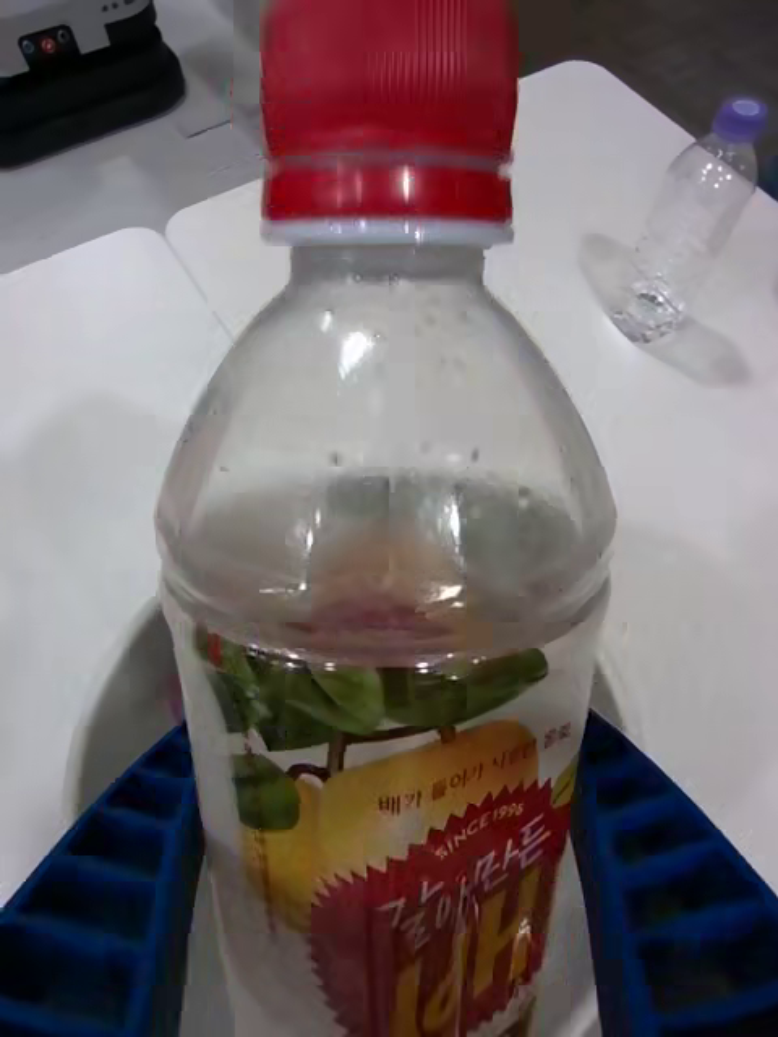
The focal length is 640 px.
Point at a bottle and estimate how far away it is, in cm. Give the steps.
Position in the image: (704, 196)
Endpoints: (657, 201), (727, 238)
Apparent span = √((727 - 657)² + (238 - 201)²) = 79 px
Actual span ≈ 6.5 cm
Depth = focal length · actual span / apparent span = 640 · 6.5 / 79 = 52.7 cm
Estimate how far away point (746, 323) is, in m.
0.62
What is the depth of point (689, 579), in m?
0.50
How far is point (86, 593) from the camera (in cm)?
49.0
